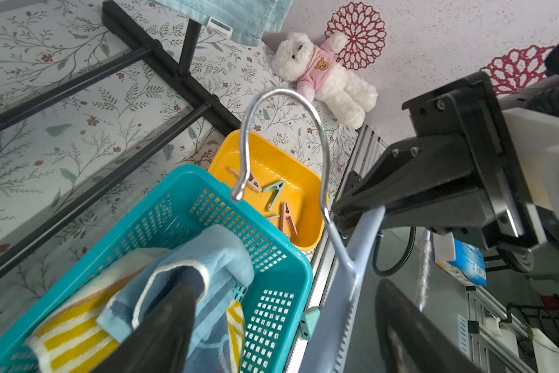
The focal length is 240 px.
Seen from the wrist camera, the yellow tray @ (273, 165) is offset from the fingertips by 34 millimetres to the left.
In the gripper's forward direction, the gap from the tips to the yellow tray measures 400 millimetres.
